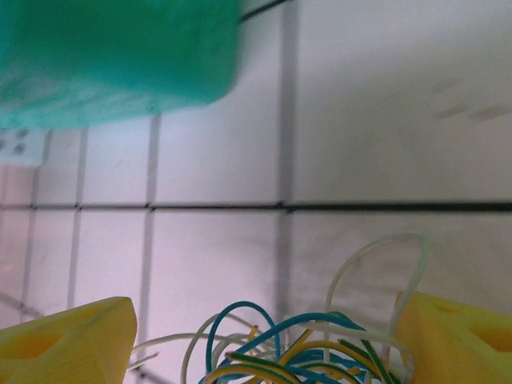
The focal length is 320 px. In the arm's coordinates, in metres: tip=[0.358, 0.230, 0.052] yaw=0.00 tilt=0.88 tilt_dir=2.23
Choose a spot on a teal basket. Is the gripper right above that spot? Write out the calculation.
Teal basket: at (84, 63)
Spot straight below the gripper: (323, 296)
Offset right in the picture: about -0.035 m
Offset up in the picture: about 0.075 m
Picture right, in the arm's axes = (cos(yaw), sin(yaw)) = (cos(0.00), sin(0.00)) = (1.000, 0.000)
Picture up, in the arm's axes = (-sin(yaw), cos(yaw)) = (0.000, 1.000)
Move = offset right * picture right + offset up * picture up = -0.035 * (1.000, 0.000) + 0.075 * (0.000, 1.000) = (-0.035, 0.075) m
New position = tip + move = (0.358, 0.230) + (-0.035, 0.075) = (0.323, 0.305) m
Length of the move = sqrt((-0.035)^2 + 0.075^2) = 0.083 m
Lined up (within 0.02 m)? 0.083 >= 0.02, so no
